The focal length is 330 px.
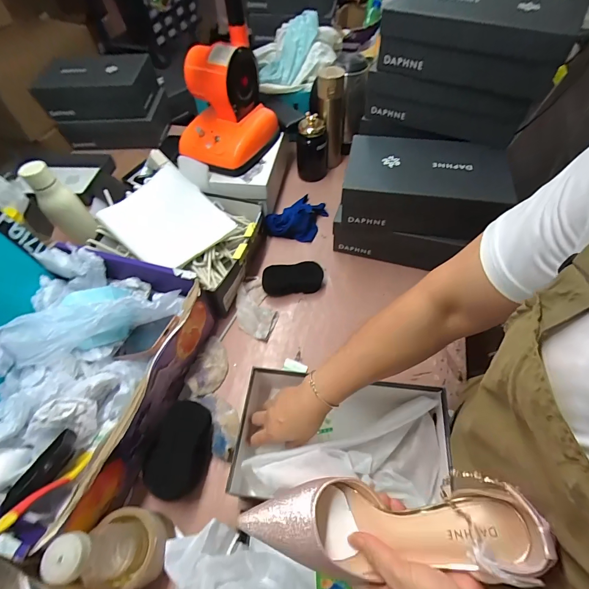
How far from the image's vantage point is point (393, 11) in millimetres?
568

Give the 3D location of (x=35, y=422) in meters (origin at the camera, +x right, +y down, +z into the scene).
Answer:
(-0.352, 0.174, 0.454)

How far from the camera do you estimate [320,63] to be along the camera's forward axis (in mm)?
892

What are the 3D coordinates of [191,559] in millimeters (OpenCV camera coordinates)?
(-117, 299, 375)

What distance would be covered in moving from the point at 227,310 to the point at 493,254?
1.631ft

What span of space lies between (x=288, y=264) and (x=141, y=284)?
29.5 centimetres

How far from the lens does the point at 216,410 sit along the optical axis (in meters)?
0.566

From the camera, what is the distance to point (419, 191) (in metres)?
0.590

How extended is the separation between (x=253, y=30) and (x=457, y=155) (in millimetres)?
894

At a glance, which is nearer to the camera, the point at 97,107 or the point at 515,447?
the point at 515,447

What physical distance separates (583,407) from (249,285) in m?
0.576

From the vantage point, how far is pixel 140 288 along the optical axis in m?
0.593

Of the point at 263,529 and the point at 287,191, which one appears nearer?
the point at 263,529

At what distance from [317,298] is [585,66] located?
2.473ft

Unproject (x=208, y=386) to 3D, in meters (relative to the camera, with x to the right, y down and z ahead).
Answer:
(-0.153, 0.163, 0.592)

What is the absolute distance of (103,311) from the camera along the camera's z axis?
52.8cm

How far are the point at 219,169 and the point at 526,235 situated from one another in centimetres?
64.0

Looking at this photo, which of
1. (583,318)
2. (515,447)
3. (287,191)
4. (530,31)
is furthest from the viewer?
(287,191)

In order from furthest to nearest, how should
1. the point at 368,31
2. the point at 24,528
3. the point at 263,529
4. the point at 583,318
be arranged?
the point at 368,31 → the point at 24,528 → the point at 263,529 → the point at 583,318

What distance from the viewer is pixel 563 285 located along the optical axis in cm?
22.2

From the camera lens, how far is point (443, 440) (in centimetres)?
46.3

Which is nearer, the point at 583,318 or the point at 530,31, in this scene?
the point at 583,318

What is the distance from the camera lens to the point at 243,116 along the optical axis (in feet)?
2.533
